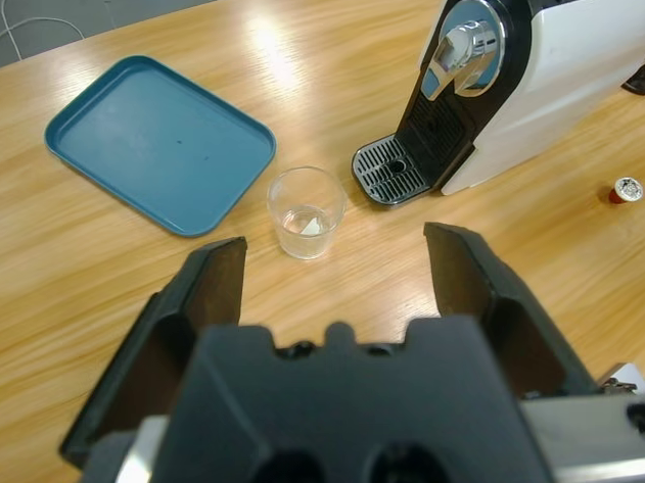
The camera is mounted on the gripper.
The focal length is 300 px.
Prompt: What's the depth to pixel x=389, y=194?
A) 360 millimeters B) 208 millimeters
Response: A)

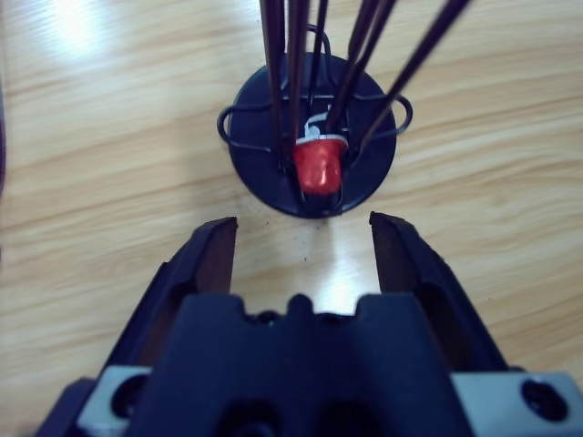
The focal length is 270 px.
Prompt: What's the depth to pixel x=545, y=93?
A) 103 millimeters B) 196 millimeters
Response: B)

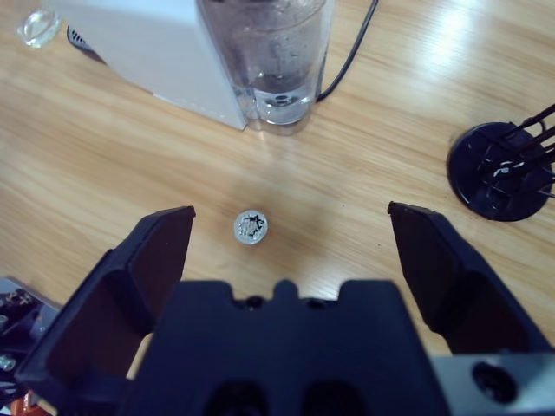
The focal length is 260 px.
Prompt: What's the depth to pixel x=147, y=16?
A) 83 millimeters B) 364 millimeters C) 174 millimeters
Response: C)

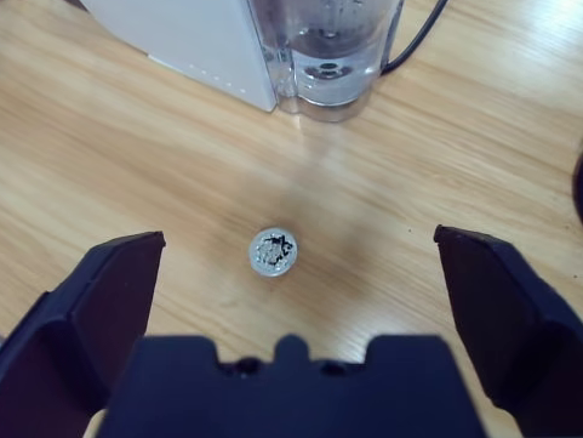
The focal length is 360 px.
Prompt: What's the depth to the small silver capsule at x=272, y=252?
A) 139 millimeters B) 465 millimeters C) 255 millimeters
Response: C)

